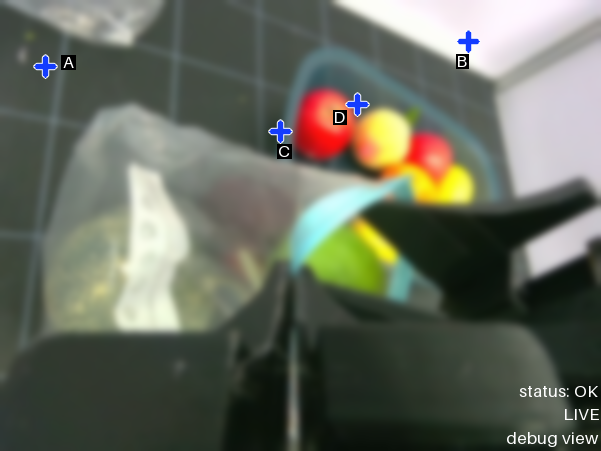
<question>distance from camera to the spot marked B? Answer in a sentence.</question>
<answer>The z-distance from the camera to the spot marked B is 711 millimetres.</answer>
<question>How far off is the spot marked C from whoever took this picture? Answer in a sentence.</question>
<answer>The estimated depth of the spot marked C from the camera is 463 millimetres.</answer>
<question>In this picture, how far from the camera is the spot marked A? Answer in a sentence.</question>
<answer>The spot marked A is at a depth of 338 millimetres.</answer>
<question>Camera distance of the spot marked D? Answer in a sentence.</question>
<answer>Measured from the camera, the spot marked D is 484 millimetres away.</answer>
